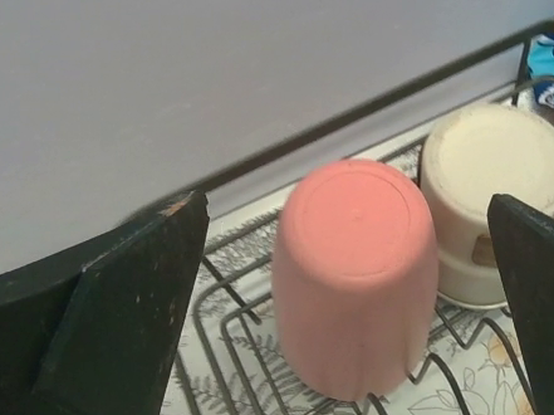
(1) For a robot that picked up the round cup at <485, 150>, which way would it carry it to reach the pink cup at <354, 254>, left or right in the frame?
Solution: Left
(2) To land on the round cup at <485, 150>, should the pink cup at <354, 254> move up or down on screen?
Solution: Up
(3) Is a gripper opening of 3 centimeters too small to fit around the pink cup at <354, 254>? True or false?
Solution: True
